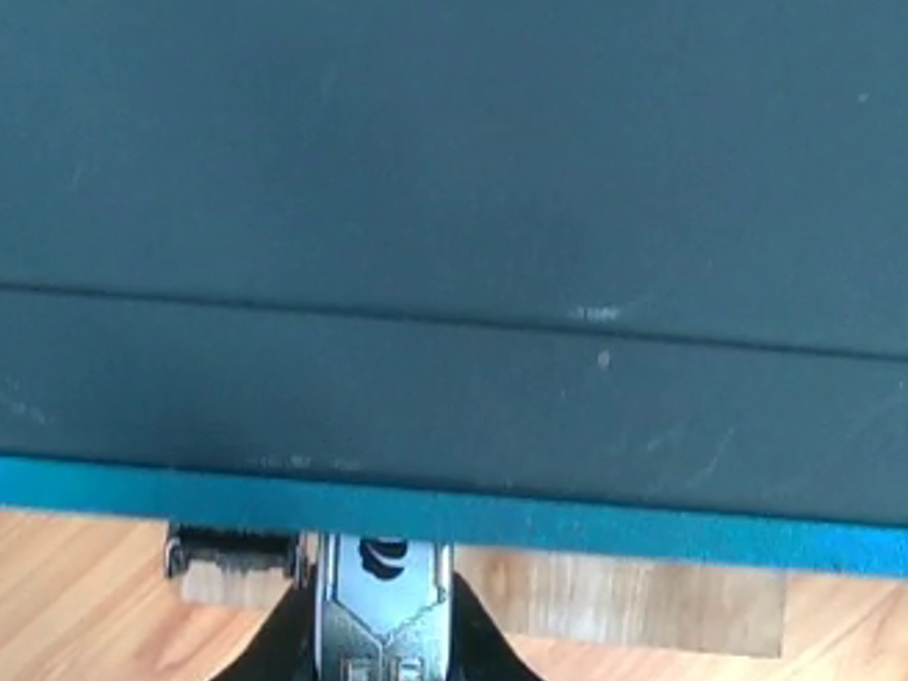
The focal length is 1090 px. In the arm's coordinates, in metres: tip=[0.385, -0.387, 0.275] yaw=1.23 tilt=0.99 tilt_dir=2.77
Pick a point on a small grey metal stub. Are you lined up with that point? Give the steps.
Small grey metal stub: at (383, 618)
Where the gripper would land if lowered vertically: (381, 591)
Offset right in the image ≈ -0.001 m
Offset up in the image ≈ -0.003 m
Image right, in the arm's axes = (cos(yaw), sin(yaw)) = (cos(1.23), sin(1.23)) = (0.334, 0.942)
Image up, in the arm's axes = (-sin(yaw), cos(yaw)) = (-0.942, 0.334)
Move = offset right × image right + offset up × image up = -0.001 × (0.334, 0.942) + (-0.003) × (-0.942, 0.334) = (0.002, -0.002) m
Goal = tip + move = (0.385, -0.387) + (0.002, -0.002) = (0.387, -0.389) m
Length of the move = √(0.002² + (-0.002)²) = 0.003 m
Lined up (within 0.02 m)? 0.003 < 0.02, so yes
